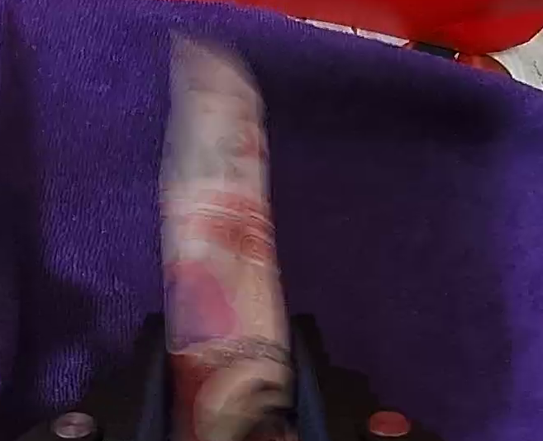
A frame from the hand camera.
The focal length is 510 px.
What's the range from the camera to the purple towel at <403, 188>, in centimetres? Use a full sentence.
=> Seen from the camera, the purple towel at <403, 188> lies at a depth of 17.6 centimetres.
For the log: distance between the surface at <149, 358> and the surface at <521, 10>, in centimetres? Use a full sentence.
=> distance from the surface at <149, 358> to the surface at <521, 10> is roughly 20.3 centimetres
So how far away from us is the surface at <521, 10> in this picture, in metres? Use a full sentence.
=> Looking through the camera, the surface at <521, 10> is about 0.191 metres away.
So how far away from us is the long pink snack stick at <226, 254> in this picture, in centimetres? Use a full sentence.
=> In this image, the depth of the long pink snack stick at <226, 254> is roughly 10.7 centimetres.
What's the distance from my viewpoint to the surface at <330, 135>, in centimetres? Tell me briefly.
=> The surface at <330, 135> sits 16.7 centimetres from the camera.
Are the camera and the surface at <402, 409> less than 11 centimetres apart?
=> No
